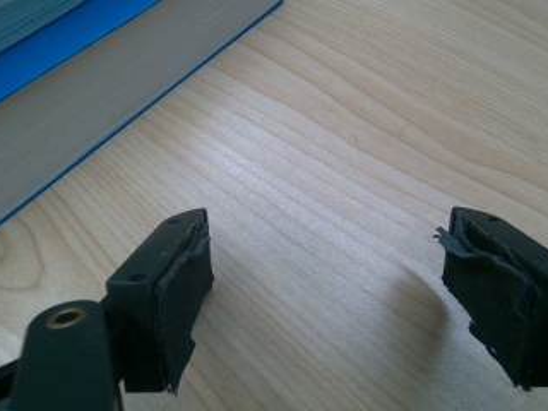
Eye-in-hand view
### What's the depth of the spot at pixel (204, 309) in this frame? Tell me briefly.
About 10.3 cm.

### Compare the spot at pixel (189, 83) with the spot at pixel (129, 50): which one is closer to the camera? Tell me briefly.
Closer: the spot at pixel (129, 50)

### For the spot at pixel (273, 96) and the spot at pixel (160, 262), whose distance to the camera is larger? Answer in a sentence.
The spot at pixel (273, 96) is further away.

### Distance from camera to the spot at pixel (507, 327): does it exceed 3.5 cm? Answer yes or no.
yes

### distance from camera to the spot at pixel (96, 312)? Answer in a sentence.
I'd say 6.1 cm.

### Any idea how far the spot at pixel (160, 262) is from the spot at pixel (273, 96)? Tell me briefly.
~9.7 cm

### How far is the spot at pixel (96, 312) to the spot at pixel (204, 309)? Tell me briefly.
Looks like 4.4 cm.

